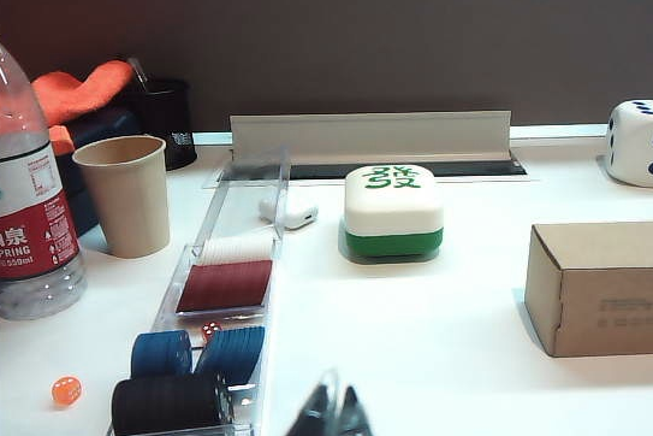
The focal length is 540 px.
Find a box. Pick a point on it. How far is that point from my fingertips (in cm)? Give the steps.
Where the fingertips would meet: pixel (333, 408), depth: about 9.5 cm
Box: pixel (621, 287), depth: about 34.2 cm
Forward = object depth - fingertip depth = 34.2 - 9.5 = 24.7 cm
Right of the fingertips: about 15.5 cm
Down from the fingertips: about 2.3 cm
Straight-line distance = sqrt(forward^2 + right^2 + down^2) = sqrt(24.7^2 + 15.5^2 + 2.3^2) = 29.3 cm
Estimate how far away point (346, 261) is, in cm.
47.3
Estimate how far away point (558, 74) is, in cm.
72.7
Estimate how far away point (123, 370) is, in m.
0.355
